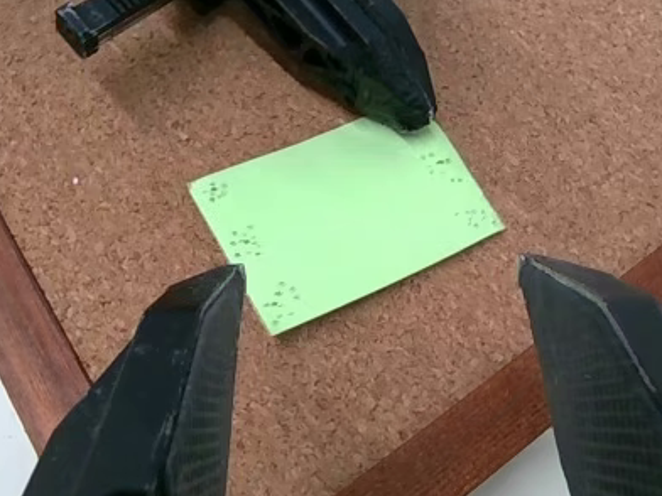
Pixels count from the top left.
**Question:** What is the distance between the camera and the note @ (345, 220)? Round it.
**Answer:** It's about 7 inches away.

